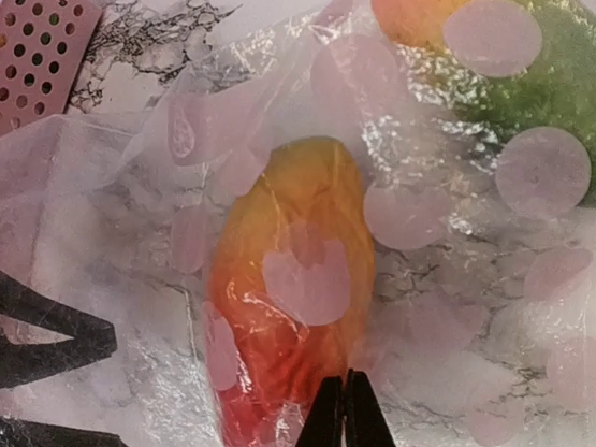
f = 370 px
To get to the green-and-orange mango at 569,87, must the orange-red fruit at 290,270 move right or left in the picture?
Right

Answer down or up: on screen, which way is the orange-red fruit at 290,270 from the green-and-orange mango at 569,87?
Down

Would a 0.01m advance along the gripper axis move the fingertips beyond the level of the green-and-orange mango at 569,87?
No

